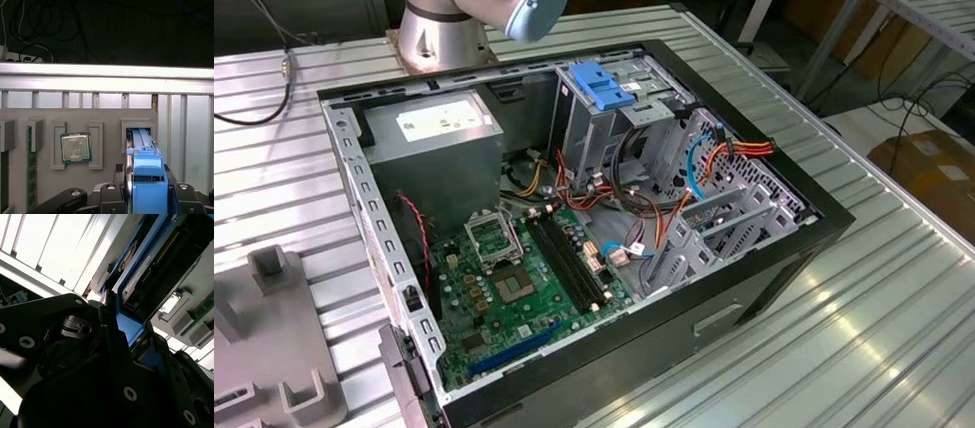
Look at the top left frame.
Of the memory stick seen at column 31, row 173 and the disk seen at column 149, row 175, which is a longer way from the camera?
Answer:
The memory stick.
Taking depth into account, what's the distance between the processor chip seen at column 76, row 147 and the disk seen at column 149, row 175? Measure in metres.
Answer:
0.151 metres.
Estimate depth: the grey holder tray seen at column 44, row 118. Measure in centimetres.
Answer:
25.9 centimetres.
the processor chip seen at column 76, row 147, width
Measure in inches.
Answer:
1.4 inches.
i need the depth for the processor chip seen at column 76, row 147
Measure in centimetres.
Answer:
25.2 centimetres.
